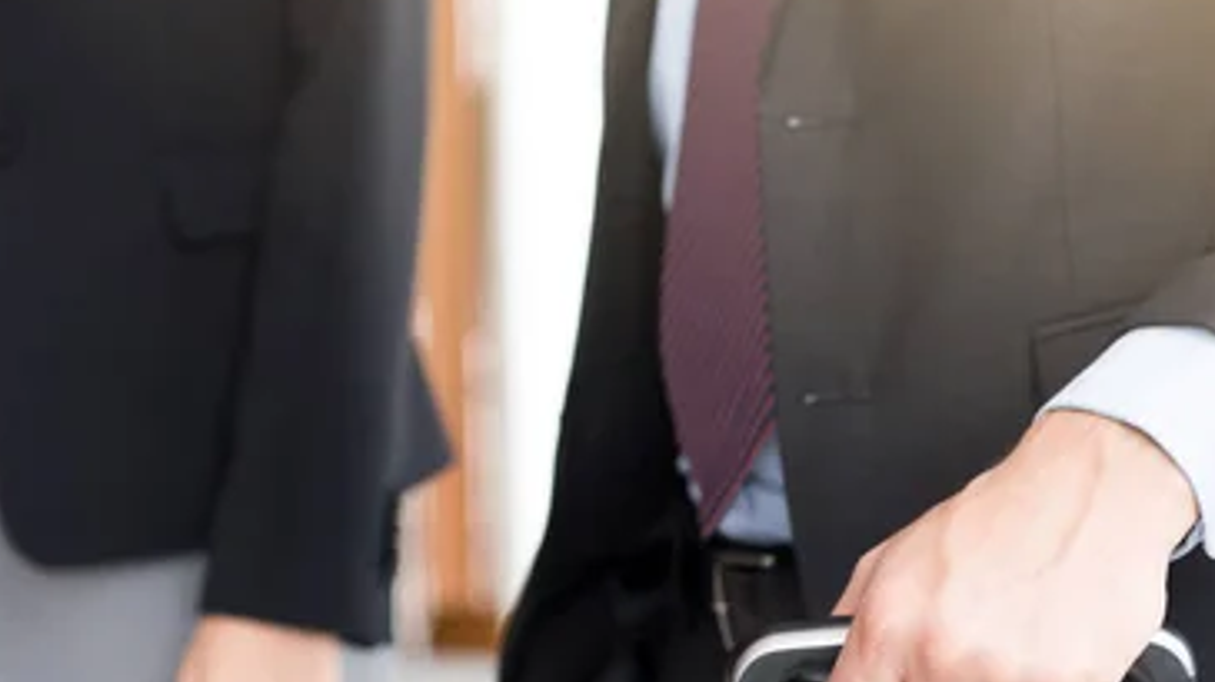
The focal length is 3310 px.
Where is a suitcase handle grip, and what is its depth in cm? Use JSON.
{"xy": [830, 637], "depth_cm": 110.8}
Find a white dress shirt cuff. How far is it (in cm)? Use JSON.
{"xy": [1203, 424], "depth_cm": 110.7}
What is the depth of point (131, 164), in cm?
163.4
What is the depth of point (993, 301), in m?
1.35
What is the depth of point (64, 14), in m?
1.62
